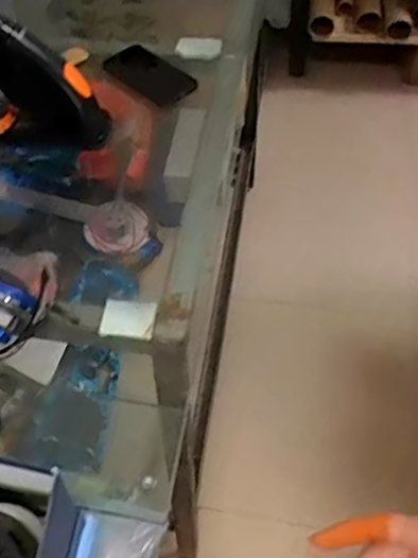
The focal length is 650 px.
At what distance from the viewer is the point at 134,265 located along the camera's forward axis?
2072 mm

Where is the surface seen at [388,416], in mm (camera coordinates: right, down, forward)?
(519, 399, 1968)

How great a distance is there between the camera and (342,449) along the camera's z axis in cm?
205.1

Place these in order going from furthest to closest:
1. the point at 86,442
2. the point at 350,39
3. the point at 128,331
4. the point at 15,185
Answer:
the point at 350,39
the point at 86,442
the point at 15,185
the point at 128,331

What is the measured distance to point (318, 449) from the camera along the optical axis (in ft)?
6.76

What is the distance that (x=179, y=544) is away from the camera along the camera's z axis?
4.662 feet

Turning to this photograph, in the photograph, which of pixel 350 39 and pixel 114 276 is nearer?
pixel 114 276

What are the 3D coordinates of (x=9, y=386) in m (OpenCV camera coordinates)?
(-0.492, 0.265, 1.577)

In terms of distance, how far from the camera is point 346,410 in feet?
6.52

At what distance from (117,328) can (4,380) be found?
3.047 ft

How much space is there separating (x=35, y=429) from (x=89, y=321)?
2.594 ft

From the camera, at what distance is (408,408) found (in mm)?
1940

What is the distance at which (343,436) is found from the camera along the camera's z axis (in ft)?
6.68

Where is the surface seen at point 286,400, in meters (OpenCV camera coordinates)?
(0.233, 0.368, 2.022)

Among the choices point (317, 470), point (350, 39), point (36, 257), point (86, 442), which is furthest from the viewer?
point (350, 39)

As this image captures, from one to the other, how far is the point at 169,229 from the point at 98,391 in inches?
23.25

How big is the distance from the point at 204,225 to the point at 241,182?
366mm

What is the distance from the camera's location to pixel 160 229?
204.7 centimetres

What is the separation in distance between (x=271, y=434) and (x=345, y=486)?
0.27 metres

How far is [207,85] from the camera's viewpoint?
4.147 feet

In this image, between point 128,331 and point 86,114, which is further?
point 86,114

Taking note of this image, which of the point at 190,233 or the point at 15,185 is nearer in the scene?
the point at 15,185

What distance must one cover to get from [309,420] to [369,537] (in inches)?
62.76
